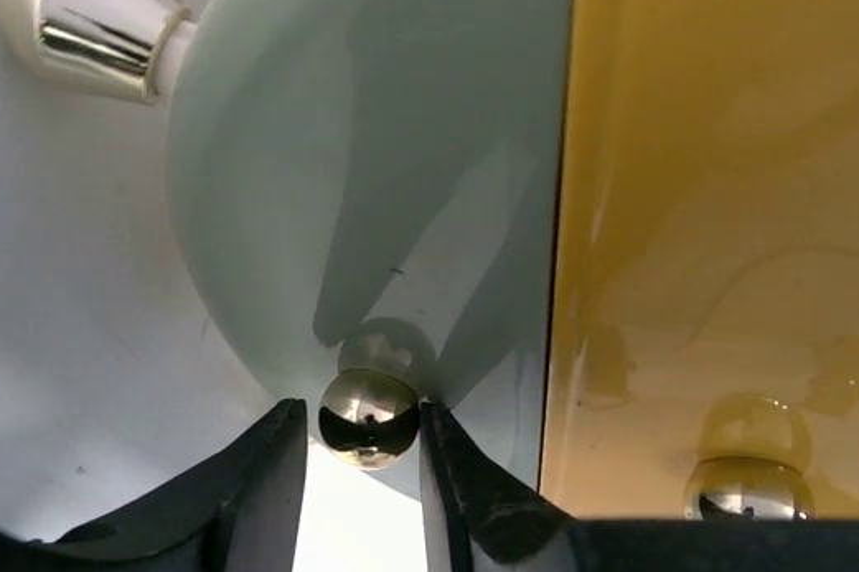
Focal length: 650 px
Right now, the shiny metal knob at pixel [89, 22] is 92 millimeters from the gripper tips.
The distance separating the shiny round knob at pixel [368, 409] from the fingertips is 15 millimeters.
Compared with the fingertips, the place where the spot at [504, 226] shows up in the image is higher.
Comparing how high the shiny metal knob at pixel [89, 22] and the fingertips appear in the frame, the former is higher.
